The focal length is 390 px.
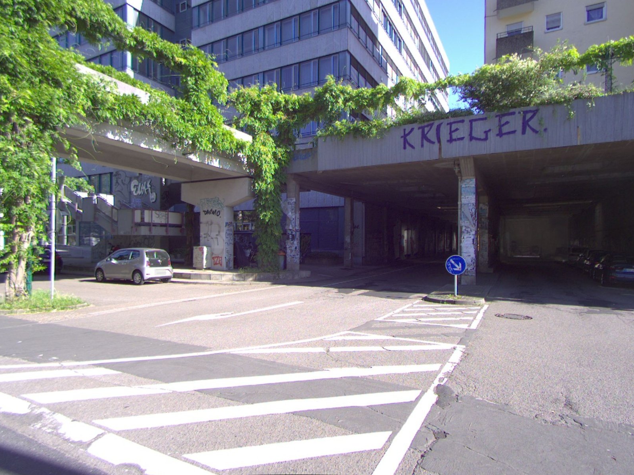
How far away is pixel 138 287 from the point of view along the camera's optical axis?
47.2 ft

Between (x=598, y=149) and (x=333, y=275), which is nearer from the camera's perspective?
(x=598, y=149)

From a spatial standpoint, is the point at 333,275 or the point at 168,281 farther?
the point at 333,275

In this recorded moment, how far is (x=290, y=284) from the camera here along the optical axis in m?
16.4

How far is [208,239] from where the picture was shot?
758 inches

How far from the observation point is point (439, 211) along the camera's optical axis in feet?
154

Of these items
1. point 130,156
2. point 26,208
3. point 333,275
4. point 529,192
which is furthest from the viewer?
point 529,192

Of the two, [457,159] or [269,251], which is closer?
[457,159]

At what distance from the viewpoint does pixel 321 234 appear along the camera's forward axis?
100 feet

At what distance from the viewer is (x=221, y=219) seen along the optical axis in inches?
744

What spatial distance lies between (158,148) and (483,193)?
17.4m

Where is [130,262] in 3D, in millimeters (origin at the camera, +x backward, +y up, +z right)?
(-15673, -988, -7691)

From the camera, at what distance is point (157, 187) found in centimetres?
2274

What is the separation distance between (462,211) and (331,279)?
668 cm

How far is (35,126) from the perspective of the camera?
9206 mm

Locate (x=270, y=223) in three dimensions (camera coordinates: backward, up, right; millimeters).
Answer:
(-18198, 619, -2180)

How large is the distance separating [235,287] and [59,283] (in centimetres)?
746

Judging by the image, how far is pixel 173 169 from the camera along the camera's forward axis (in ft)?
62.3

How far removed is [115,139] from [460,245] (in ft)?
43.5

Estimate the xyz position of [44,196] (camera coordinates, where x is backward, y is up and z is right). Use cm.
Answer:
(-961, 100, -694)

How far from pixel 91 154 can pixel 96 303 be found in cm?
752

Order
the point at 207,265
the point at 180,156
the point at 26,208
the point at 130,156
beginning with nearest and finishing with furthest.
the point at 26,208, the point at 180,156, the point at 130,156, the point at 207,265

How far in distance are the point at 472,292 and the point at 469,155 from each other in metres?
5.23
